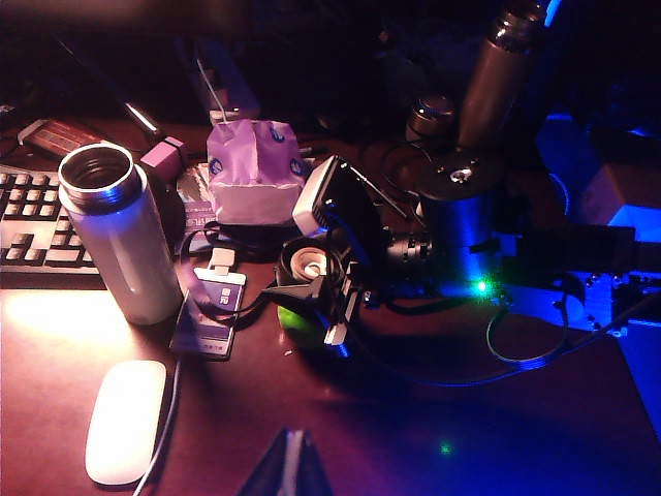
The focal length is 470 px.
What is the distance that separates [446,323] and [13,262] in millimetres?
488

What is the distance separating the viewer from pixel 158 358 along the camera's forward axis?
48.8 cm

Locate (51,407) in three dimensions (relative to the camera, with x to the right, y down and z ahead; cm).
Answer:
(-27.4, 15.1, 44.8)

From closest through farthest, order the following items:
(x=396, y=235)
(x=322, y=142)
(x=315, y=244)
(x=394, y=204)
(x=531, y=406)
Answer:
(x=396, y=235) < (x=315, y=244) < (x=531, y=406) < (x=394, y=204) < (x=322, y=142)

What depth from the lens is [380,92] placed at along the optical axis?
0.763 m

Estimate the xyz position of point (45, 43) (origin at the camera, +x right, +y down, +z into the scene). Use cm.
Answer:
(-44.9, -31.4, 71.7)

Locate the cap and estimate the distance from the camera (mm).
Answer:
(311, 267), 438 mm

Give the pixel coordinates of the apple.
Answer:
[291, 317]

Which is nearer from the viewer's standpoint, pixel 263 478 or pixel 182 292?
pixel 263 478

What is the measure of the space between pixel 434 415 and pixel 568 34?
732mm

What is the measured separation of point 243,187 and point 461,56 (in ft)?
1.354

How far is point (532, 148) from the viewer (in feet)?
2.472

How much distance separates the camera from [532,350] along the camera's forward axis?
531 millimetres

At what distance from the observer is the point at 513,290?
34.7 cm

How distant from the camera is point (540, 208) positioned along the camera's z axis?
0.670 m

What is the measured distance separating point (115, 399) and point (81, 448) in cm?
4.9

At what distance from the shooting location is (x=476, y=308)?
559mm

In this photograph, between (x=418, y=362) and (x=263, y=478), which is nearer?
(x=263, y=478)

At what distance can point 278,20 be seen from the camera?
87.9 centimetres
